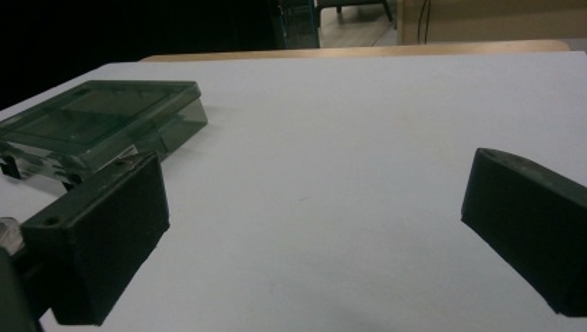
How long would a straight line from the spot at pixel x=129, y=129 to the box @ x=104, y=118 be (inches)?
2.5 inches
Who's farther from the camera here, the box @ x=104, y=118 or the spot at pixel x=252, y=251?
the box @ x=104, y=118
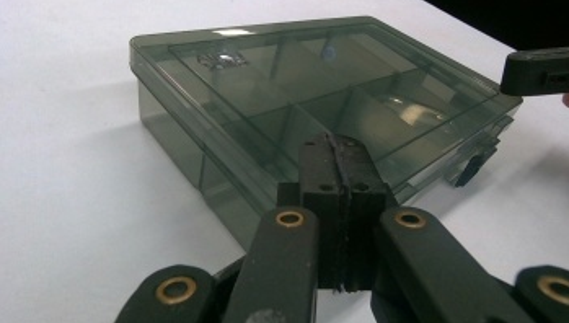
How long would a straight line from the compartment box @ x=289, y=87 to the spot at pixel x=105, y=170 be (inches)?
3.8 inches
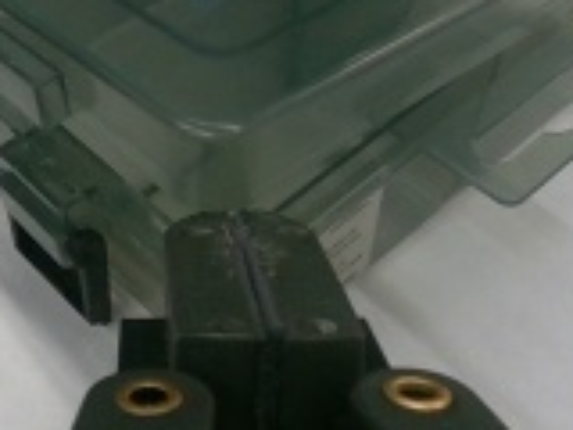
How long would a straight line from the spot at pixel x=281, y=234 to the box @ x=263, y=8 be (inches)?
2.7 inches
